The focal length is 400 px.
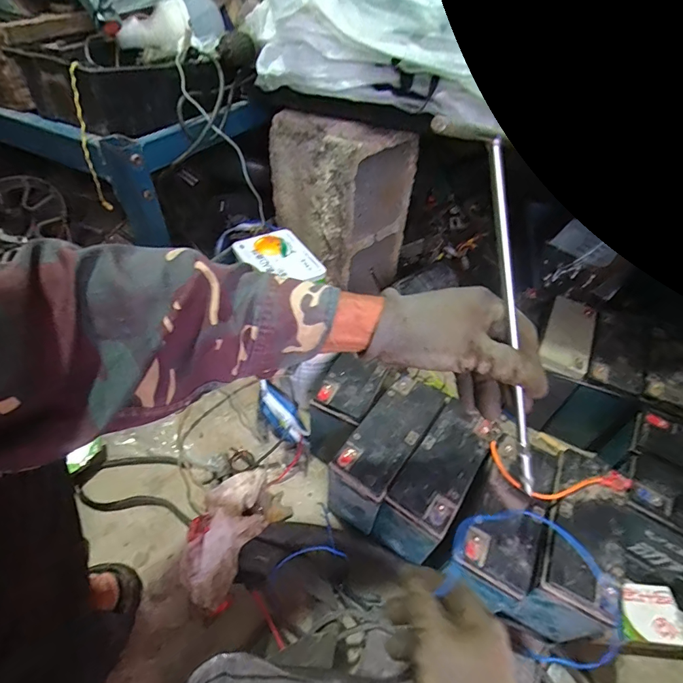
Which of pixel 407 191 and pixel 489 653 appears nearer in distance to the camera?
pixel 489 653

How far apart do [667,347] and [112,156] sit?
0.871 metres

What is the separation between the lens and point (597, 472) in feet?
1.599

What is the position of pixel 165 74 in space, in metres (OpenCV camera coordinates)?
(-0.229, -0.348, 0.518)

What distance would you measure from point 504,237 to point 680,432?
1.501ft

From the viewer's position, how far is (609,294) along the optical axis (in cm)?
77.4

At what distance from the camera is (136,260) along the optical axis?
292mm

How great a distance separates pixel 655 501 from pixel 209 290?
554 millimetres

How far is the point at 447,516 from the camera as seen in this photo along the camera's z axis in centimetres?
45.0

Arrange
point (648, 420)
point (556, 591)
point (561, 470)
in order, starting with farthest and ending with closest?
1. point (648, 420)
2. point (561, 470)
3. point (556, 591)

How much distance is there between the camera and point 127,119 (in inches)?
20.48

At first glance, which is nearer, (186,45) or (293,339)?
(293,339)

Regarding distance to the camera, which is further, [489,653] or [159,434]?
[159,434]

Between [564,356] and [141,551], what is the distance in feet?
2.235

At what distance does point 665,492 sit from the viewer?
1.564 feet

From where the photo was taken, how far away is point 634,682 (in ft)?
1.593

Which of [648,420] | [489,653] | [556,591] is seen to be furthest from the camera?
[648,420]

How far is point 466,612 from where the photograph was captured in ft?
1.044

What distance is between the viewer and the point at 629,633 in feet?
1.601

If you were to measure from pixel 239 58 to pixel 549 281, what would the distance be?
28.23 inches

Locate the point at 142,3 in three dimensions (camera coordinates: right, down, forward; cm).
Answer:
(-29.3, -49.7, 58.5)

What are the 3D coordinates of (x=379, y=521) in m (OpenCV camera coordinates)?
(0.049, 0.236, 0.520)

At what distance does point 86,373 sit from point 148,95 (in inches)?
17.33
